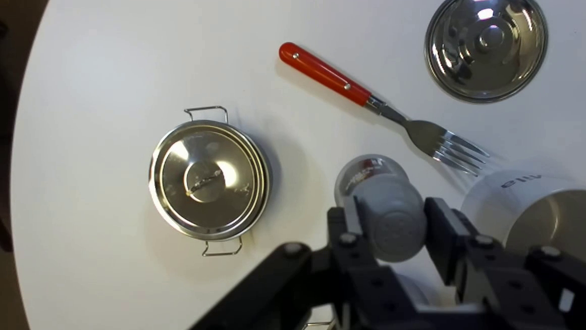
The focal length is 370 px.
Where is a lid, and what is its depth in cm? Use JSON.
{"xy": [485, 43], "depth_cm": 29.4}
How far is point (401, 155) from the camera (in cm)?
31.9
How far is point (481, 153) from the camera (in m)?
0.303
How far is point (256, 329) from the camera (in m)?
0.088
